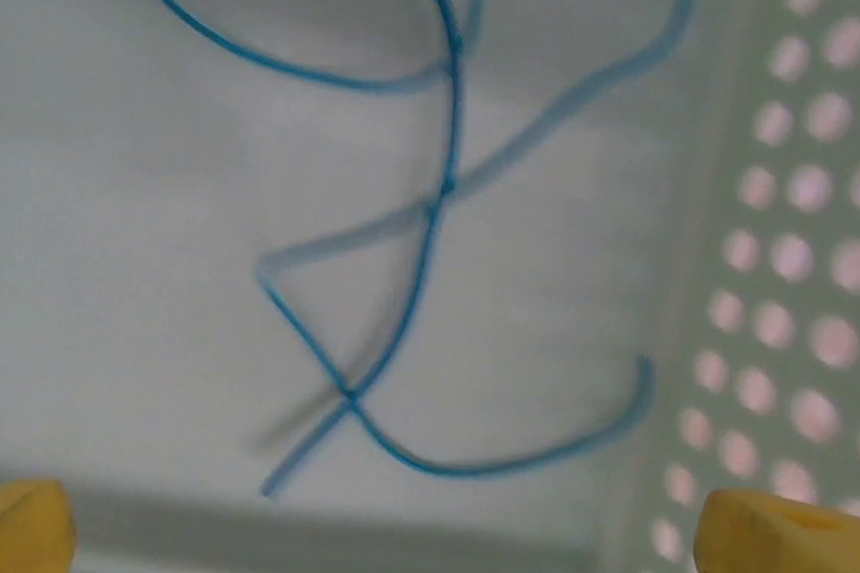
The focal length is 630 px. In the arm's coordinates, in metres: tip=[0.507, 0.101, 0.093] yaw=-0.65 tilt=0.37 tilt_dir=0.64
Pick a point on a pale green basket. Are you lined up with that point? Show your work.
Pale green basket: at (823, 217)
Where the gripper would land: (354, 392)
Offset right in the picture ≈ 0.092 m
Offset up in the picture ≈ 0.045 m
Picture right, in the arm's axes = (cos(yaw), sin(yaw)) = (cos(-0.65), sin(-0.65)) = (0.796, -0.605)
Picture up, in the arm's axes = (-sin(yaw), cos(yaw)) = (0.605, 0.796)
Move = offset right × picture right + offset up × picture up = 0.092 × (0.796, -0.605) + 0.045 × (0.605, 0.796) = (0.100, -0.020) m
Goal = tip + move = (0.507, 0.101) + (0.100, -0.020) = (0.607, 0.081) m
Length of the move = √(0.100² + (-0.020)²) = 0.102 m
Lined up (within 0.02 m)? 0.102 ≥ 0.02, so no
